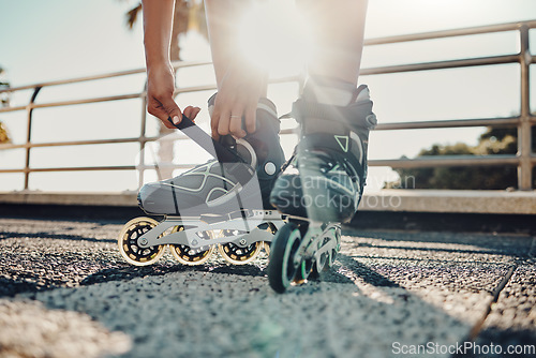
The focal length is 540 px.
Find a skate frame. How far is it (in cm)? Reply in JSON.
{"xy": [220, 225], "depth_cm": 90.7}
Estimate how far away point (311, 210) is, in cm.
70.6
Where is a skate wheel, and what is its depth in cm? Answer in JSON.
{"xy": [284, 257], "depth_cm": 66.5}
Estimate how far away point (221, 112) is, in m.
0.83
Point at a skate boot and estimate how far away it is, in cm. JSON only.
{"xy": [319, 179], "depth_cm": 72.2}
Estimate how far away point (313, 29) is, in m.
0.85
